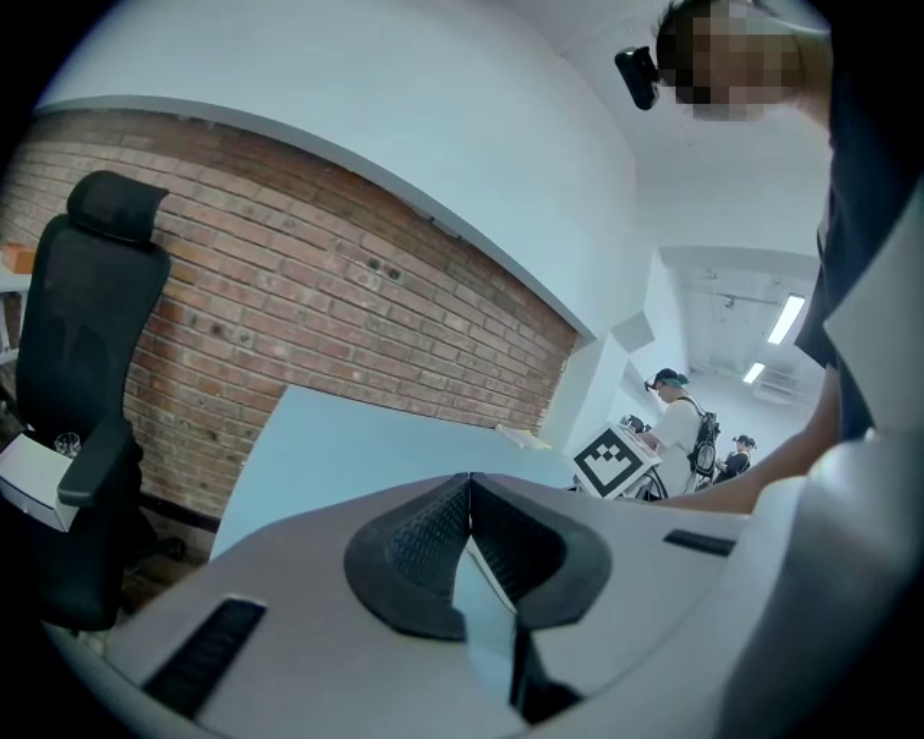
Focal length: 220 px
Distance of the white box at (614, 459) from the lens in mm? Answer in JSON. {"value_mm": 181}
